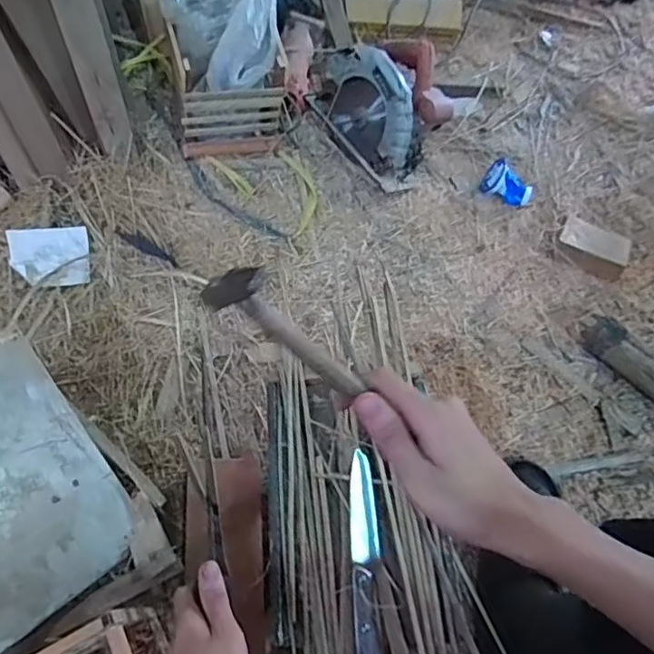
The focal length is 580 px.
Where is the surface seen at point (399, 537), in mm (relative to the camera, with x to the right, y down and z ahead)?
(66, 197, 558)

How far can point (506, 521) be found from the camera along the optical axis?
1.188ft

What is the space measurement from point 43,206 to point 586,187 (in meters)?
1.030

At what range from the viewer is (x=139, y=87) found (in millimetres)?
1160

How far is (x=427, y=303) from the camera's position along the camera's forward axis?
1.015m

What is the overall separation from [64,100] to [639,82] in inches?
48.24

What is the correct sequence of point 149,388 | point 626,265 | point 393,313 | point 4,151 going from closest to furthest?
point 393,313
point 149,388
point 4,151
point 626,265

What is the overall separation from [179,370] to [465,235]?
57.3 cm

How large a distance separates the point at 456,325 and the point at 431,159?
37.6cm

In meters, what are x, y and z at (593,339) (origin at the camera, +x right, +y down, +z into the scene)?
(0.422, 0.018, 0.973)

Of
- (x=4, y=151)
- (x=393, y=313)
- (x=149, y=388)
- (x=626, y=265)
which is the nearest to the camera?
(x=393, y=313)

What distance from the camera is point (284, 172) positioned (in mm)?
1112

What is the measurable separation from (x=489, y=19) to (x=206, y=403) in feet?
3.646

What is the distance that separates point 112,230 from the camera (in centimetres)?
100.1

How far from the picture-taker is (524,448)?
901 mm

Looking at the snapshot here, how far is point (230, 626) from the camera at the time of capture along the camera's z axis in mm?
444

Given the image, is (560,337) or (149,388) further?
(560,337)

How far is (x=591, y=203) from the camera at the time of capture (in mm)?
1177

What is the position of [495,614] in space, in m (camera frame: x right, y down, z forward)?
(0.197, 0.340, 0.718)

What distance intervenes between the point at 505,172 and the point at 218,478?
772 mm

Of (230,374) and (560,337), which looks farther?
(560,337)

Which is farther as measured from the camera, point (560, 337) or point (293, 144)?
point (293, 144)

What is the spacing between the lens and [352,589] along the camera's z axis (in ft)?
1.754
